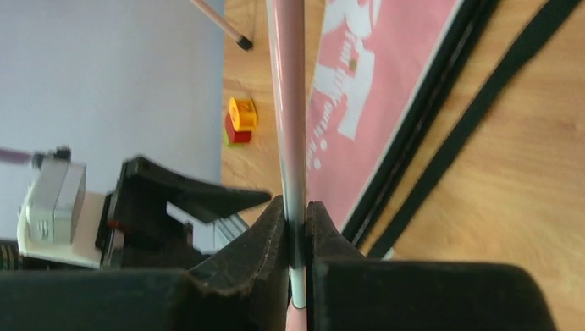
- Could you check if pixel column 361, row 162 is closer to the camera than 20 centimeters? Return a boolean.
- false
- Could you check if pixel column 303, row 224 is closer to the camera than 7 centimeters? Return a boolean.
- false
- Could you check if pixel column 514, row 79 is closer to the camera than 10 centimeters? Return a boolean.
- false
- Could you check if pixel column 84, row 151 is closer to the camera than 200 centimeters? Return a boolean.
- true
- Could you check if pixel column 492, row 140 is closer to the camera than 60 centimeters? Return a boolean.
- true
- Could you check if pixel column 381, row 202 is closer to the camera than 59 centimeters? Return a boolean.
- true
